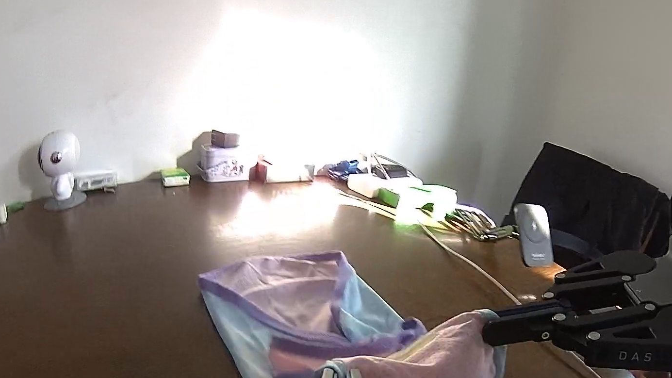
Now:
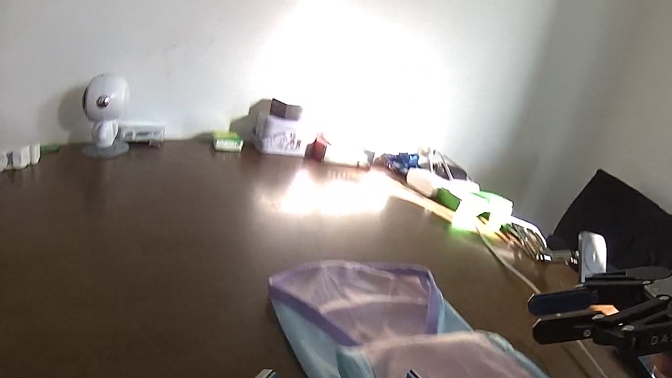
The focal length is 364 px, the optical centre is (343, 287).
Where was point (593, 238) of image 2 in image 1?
[530, 208]
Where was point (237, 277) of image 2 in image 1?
[188, 297]
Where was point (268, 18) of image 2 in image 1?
[197, 55]
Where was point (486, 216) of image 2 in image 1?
[430, 207]
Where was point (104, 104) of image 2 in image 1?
[57, 160]
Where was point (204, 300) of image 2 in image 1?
[159, 320]
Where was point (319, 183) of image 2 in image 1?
[265, 202]
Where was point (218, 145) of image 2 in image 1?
[167, 182]
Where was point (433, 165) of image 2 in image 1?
[371, 167]
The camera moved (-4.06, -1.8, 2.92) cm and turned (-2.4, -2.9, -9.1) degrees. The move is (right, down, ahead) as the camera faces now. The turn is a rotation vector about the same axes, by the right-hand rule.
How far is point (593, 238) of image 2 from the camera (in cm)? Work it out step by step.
Match in image 1: (530, 208)
Lens distortion: too large to triangulate
Estimated depth: about 41.6 cm
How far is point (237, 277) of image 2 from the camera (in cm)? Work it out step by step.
Match in image 1: (188, 297)
Lens distortion: too large to triangulate
Estimated depth: about 30.7 cm
